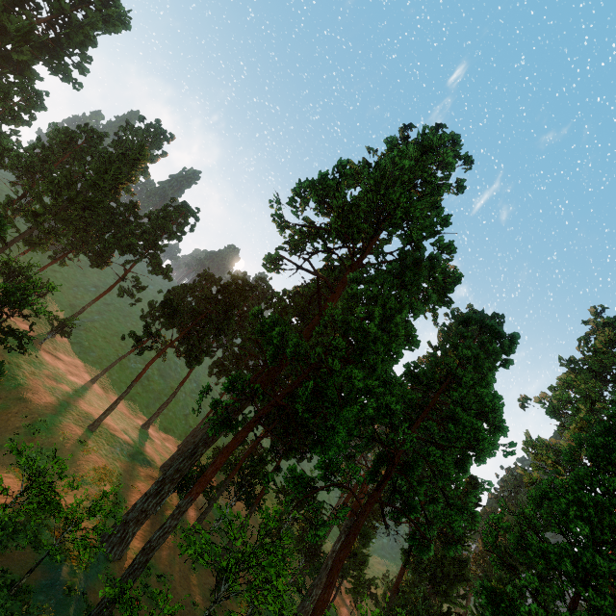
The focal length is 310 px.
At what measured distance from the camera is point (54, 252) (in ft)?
163

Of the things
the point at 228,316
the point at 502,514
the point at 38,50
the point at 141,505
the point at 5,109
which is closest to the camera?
the point at 502,514

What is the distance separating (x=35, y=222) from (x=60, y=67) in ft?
135

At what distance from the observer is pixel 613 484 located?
13625 mm

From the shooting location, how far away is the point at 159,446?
44.2 m

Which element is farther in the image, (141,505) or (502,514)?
(141,505)

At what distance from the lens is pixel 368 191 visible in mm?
27406

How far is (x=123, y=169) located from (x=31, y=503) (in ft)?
171

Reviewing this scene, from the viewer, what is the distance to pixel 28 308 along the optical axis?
27891 mm

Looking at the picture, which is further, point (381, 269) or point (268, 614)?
point (268, 614)

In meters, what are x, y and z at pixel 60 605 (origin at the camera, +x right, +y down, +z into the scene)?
(-12.15, 14.60, 15.09)

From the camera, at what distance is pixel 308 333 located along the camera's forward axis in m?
28.5

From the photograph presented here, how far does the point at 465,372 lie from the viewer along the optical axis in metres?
21.2

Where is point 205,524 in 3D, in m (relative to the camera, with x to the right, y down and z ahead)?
(-11.29, 23.81, 33.94)

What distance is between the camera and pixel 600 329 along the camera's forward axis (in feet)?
163

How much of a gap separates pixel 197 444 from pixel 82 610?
10116 millimetres

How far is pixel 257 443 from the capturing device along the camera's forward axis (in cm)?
3309

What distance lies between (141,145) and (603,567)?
6893 centimetres

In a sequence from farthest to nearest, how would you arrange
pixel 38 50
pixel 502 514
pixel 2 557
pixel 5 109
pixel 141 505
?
pixel 38 50
pixel 5 109
pixel 141 505
pixel 2 557
pixel 502 514

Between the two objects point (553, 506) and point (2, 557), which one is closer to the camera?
point (553, 506)

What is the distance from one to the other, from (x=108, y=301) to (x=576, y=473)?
8615cm

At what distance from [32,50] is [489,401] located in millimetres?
93985

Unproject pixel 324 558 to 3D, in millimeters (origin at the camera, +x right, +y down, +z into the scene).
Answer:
(1801, 26813, 32938)
